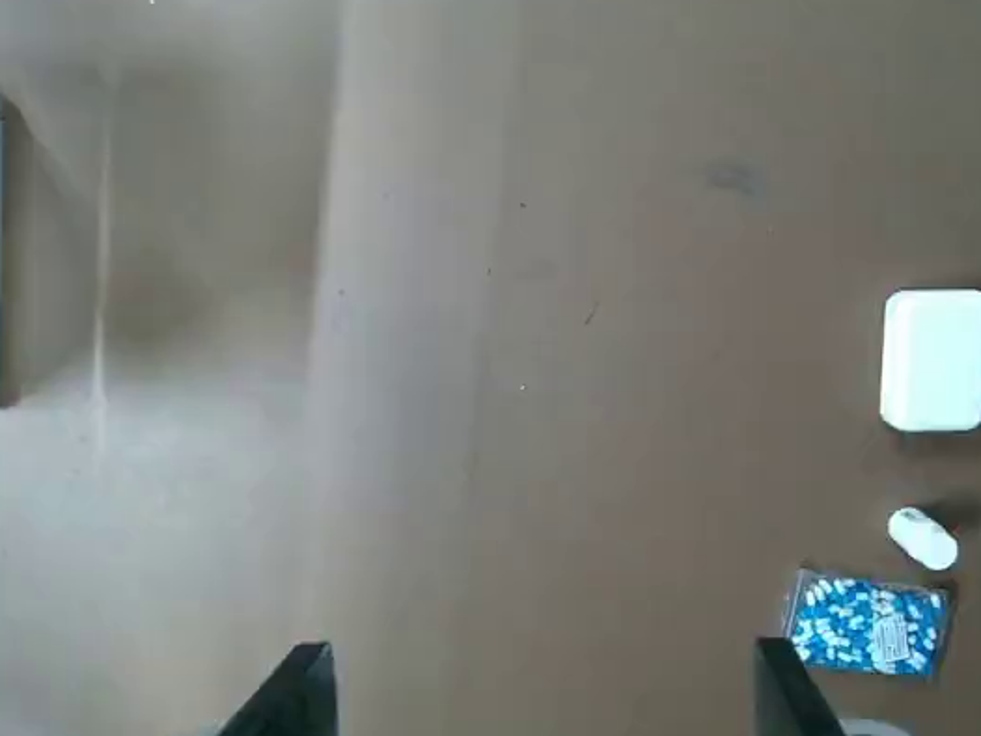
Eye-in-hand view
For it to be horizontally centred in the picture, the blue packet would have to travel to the left.
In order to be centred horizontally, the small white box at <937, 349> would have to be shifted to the left.
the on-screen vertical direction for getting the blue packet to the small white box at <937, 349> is up
